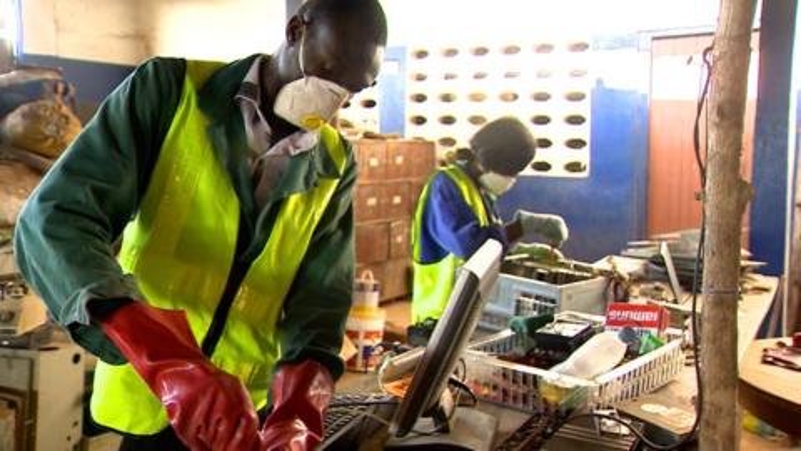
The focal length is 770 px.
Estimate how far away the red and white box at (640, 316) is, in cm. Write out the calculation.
Edges: (606, 313), (668, 320)
True size ≈ 15.4 cm
Apparent size = √((668 − 606)² + (320 − 313)²) = 62 px
Depth = focal length × true size / apparent size = 770 × 15.4 / 62 = 191.3 cm
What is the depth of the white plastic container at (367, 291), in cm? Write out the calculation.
Edges: (369, 269), (364, 308)
True size ≈ 22.2 cm
Apparent size = √((369 − 364)² + (308 − 269)²) = 39 px
Depth = focal length × true size / apparent size = 770 × 22.2 / 39 = 438.3 cm
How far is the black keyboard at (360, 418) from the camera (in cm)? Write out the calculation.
Edges: (325, 417), (392, 417)
True size ≈ 12.0 cm
Apparent size = 392 − 325 = 67 px
Depth = focal length × true size / apparent size = 770 × 12.0 / 67 = 137.9 cm
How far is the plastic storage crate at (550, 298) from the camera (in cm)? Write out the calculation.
Edges: (486, 301), (605, 305)
True size ≈ 36.9 cm
Apparent size = √((605 − 486)² + (305 − 301)²) = 119 px
Depth = focal length × true size / apparent size = 770 × 36.9 / 119 = 238.8 cm
